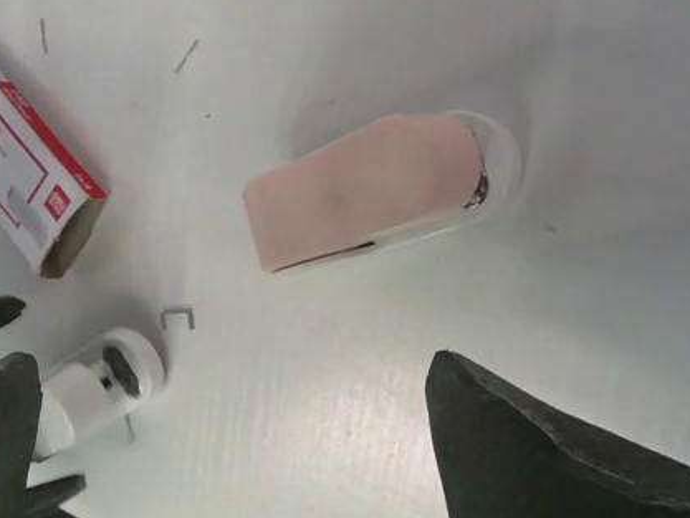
**Find the depth of the spot at x=560, y=480. Tell me briefly.**
Roughly 9.3 centimetres from the viewpoint.

**How far is it from the spot at x=361, y=260 over to the spot at x=285, y=467? Tell me briefly.**
6.9 centimetres

**In this photo, does the spot at x=523, y=134 lie less than 40 centimetres from the point the shot was taken from?**
yes

**please estimate depth for the spot at x=285, y=467
Answer in a sentence.**
I'd estimate 21.3 centimetres.

**The spot at x=497, y=318 and the spot at x=71, y=30: which one is nearer to the camera? Tell me briefly.**
Should be the spot at x=497, y=318.

**For this image, determine the depth of the spot at x=58, y=9. Tell me briefly.**
Maybe 24.4 centimetres.

**How far off is the spot at x=361, y=260 from whoever took this picture? Tell me briefly.**
Maybe 19.4 centimetres.

